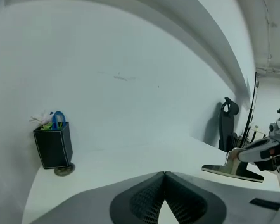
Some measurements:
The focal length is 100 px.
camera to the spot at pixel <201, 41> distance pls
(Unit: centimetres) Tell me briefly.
Somewhere near 56.6 cm.
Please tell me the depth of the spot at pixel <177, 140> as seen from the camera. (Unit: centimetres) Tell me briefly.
I'd say 59.1 cm.
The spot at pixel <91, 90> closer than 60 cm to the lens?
yes
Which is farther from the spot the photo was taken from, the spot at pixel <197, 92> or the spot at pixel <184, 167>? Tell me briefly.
The farther one is the spot at pixel <197, 92>.
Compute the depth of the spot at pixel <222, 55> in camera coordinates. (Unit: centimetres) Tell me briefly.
Around 64.0 cm.
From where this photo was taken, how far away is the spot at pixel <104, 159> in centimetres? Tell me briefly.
That's 35.9 cm.
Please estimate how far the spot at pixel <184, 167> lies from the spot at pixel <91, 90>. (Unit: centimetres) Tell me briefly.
Roughly 48.0 cm.
